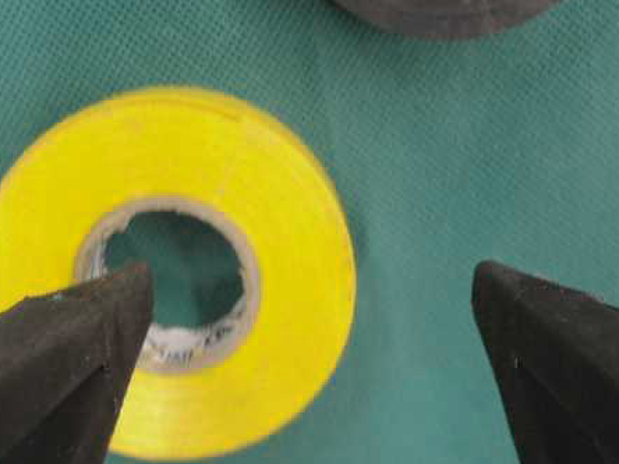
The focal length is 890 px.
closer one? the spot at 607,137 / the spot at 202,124 I'd say the spot at 202,124.
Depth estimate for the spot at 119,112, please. I'd estimate 164 millimeters.
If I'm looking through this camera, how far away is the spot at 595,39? Estimated at 184 millimeters.
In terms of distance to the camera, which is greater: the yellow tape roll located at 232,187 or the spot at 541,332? I think the yellow tape roll located at 232,187.
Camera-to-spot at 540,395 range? That's 139 millimeters.
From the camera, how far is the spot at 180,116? Estimated at 164 millimeters.
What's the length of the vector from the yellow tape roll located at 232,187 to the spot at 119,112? 25 millimeters
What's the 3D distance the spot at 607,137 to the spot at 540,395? Looks like 73 millimeters.
